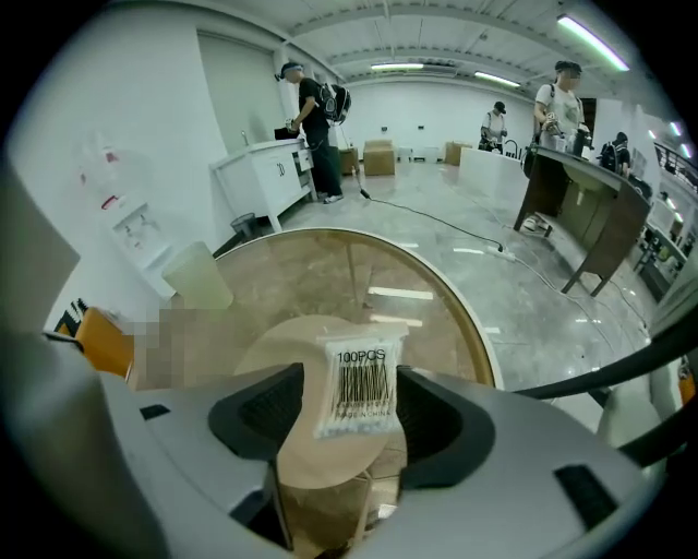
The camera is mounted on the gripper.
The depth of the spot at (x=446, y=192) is 1.82 meters.
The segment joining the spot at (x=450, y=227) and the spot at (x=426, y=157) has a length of 4.93 meters.
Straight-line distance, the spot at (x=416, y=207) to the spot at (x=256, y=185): 1.48 meters.
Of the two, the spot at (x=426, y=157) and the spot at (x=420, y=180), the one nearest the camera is the spot at (x=420, y=180).
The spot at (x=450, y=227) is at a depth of 1.17 meters.
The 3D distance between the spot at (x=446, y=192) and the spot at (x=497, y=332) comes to 2.02 meters.
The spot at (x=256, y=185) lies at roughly 1.14 meters from the camera.
